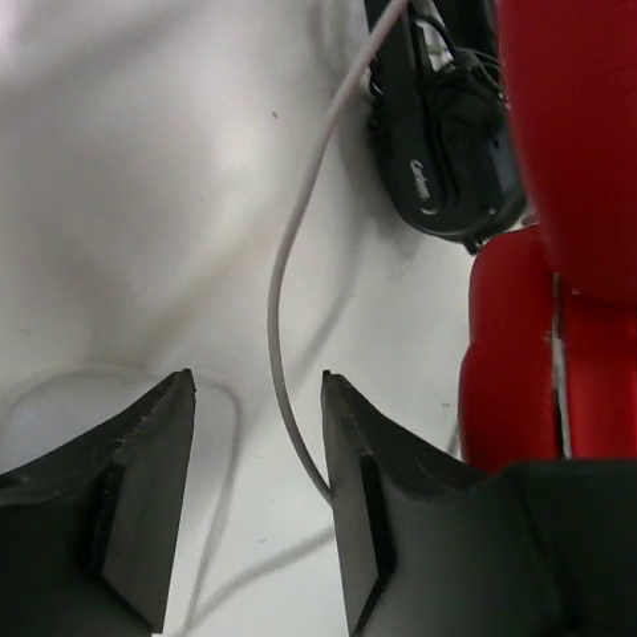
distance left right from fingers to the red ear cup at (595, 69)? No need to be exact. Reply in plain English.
To line the gripper up with the red ear cup at (595, 69), it needs to move 5 centimetres right.
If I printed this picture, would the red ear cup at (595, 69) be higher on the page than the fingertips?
Yes.
